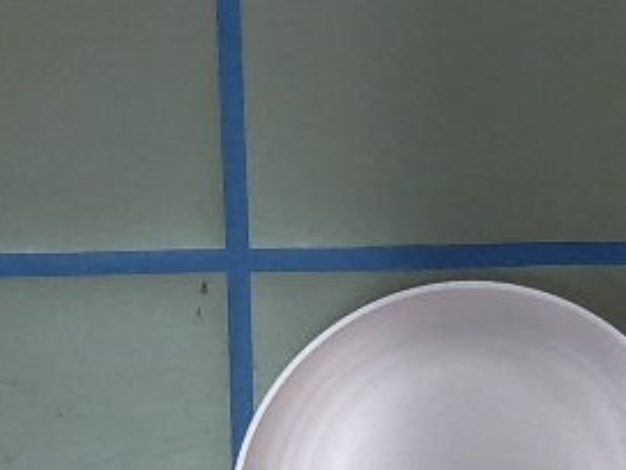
Prompt: Distance of the point at (438, 58) from the lens?
Response: 46.0 cm.

Prompt: How far is the point at (357, 355) from where the picture was taken?
Response: 44.8 cm.

Prompt: How distant is the point at (252, 213) from the point at (348, 93)?
Response: 6.6 cm.

